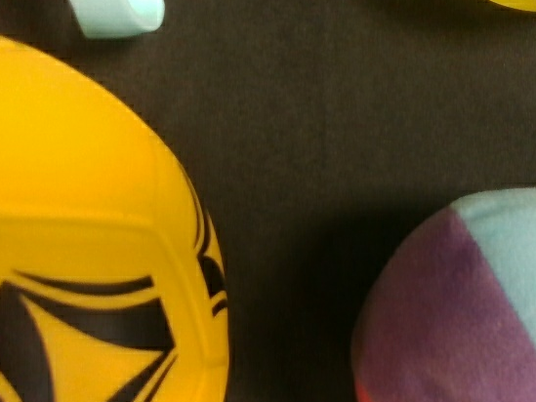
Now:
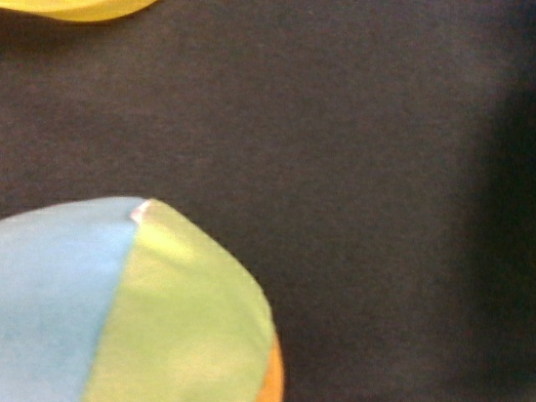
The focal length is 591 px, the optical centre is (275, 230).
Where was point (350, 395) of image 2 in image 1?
out of view
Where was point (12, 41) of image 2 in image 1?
[432, 13]
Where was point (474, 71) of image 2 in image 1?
out of view
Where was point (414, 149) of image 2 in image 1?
out of view
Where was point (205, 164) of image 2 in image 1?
out of view
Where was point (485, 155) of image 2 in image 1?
out of view
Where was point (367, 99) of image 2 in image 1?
out of view
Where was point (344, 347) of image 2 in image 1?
out of view
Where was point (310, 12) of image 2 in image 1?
out of view
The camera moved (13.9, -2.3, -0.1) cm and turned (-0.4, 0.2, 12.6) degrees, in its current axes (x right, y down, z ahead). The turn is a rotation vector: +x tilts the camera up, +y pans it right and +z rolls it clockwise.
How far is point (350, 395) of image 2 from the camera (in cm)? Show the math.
Match in image 1: out of view, so can't triangulate
Depth: about 22.8 cm
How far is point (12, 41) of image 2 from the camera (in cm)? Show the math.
Match in image 1: (432, 13)
Lens distortion: small
Corrected for the turn = (432, 13) rotated by (0.4, -0.2, -12.6) degrees = (379, -20)
Disparity in x = 379 - 12 = 367 px
Pixels from centre = 379 - 275 = 104 px
Depth = (focal length * move right - pixels from centre * move ahead) / disparity = (591 * 13.9 - 104 * (-0.1)) / 367 = (8214.9 - (-10.4)) / 367 = 8225.3 / 367 = 22.4 cm
